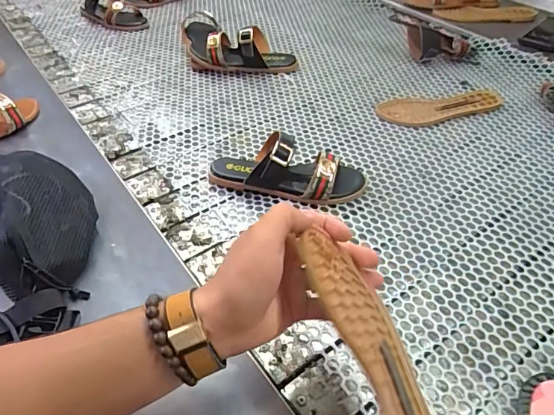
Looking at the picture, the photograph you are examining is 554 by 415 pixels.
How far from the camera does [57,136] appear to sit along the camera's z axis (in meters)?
0.693

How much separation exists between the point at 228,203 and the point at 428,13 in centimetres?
78.1

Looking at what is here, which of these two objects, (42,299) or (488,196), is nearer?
(42,299)

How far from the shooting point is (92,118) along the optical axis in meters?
0.784

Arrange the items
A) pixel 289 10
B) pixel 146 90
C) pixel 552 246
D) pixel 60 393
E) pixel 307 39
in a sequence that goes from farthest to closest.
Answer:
pixel 289 10
pixel 307 39
pixel 146 90
pixel 552 246
pixel 60 393

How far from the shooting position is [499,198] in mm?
612

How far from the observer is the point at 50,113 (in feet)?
2.451

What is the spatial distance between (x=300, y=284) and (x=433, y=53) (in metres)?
0.705

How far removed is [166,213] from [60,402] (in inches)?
12.72

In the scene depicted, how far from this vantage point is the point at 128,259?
0.500m

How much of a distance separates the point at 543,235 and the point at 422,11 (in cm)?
71.3

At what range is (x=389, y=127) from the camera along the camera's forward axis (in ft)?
2.428

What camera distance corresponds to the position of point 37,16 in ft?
3.739

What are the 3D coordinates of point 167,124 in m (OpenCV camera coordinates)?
(-0.194, -0.147, 0.754)

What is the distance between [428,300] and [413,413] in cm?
19.3

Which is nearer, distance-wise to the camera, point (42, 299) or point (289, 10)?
point (42, 299)

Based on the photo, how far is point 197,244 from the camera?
0.555 m

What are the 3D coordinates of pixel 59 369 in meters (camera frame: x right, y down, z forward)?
(-0.162, 0.120, 0.316)

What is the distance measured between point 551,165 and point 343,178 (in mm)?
334

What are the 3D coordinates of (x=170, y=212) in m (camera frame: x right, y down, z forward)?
(-0.150, 0.007, 0.600)

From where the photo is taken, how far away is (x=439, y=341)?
45.8 cm

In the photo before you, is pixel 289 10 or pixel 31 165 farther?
pixel 289 10

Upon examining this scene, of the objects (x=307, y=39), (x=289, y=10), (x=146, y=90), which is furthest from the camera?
(x=289, y=10)
